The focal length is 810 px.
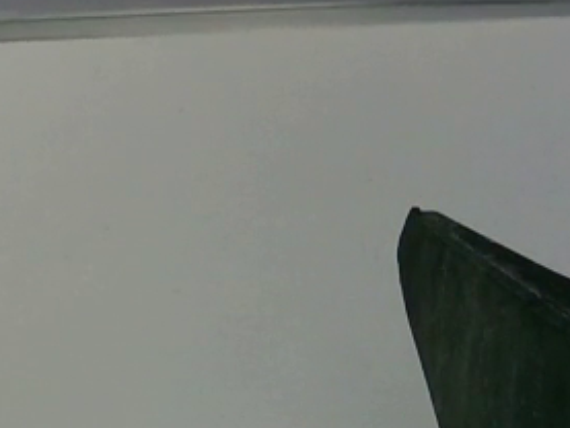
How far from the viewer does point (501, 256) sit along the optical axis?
0.12 m

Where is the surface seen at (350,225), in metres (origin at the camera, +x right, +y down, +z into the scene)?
(0.047, 0.007, 0.619)

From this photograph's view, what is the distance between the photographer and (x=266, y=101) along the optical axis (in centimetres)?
69.2

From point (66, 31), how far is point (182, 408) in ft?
1.32

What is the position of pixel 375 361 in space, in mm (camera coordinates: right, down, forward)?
(57, 95, 566)

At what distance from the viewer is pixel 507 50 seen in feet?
2.25

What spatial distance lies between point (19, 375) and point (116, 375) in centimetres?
7.5

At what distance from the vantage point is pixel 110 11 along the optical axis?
78.0 cm

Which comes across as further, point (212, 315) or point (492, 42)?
point (492, 42)

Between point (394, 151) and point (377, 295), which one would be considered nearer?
point (377, 295)

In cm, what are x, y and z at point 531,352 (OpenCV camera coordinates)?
(2.8, 1.6, 10.3)

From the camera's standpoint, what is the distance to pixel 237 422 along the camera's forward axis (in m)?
0.55

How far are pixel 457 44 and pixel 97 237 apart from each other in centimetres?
33.9

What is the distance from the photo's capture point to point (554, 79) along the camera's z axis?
66.6 cm

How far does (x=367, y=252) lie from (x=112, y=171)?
0.22m

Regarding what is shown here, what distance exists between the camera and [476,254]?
120 millimetres

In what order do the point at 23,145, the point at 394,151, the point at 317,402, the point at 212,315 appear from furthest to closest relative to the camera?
the point at 23,145 > the point at 394,151 > the point at 212,315 > the point at 317,402

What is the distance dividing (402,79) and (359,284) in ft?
0.62

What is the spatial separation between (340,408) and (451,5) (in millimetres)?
371

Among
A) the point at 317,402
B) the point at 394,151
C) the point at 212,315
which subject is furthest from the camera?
the point at 394,151

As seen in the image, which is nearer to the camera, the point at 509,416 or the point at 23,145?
the point at 509,416

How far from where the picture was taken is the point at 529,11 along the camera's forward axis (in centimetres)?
71.7

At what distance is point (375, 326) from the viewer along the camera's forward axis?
57.7cm
